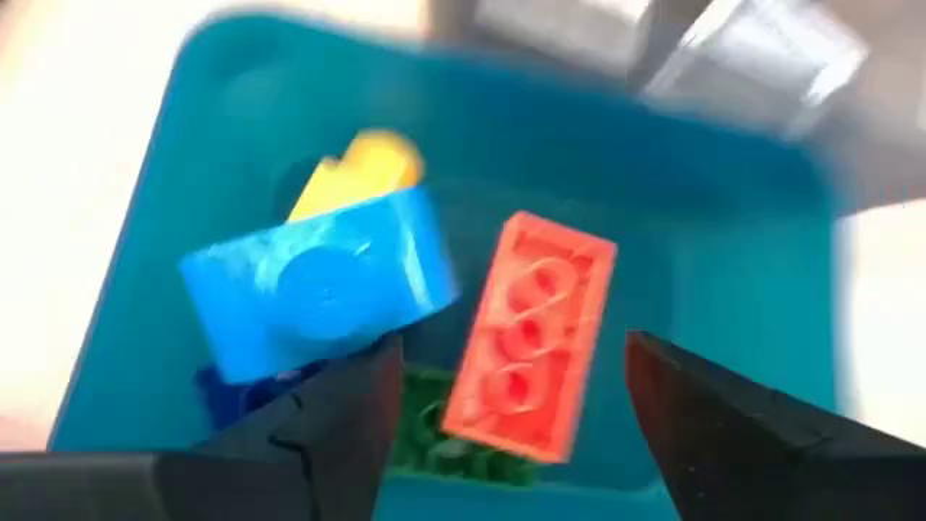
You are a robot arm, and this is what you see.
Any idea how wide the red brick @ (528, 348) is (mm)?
35 mm
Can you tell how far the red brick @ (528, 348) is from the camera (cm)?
13.2 cm
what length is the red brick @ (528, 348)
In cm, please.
6.5 cm
